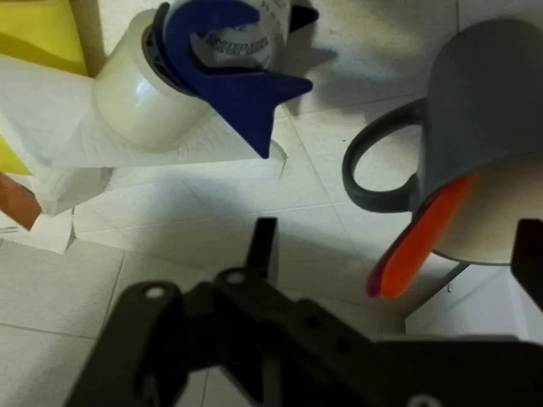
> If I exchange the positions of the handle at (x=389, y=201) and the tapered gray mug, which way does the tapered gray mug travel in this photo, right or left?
Left
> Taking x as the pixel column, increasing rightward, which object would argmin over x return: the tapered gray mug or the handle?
The handle
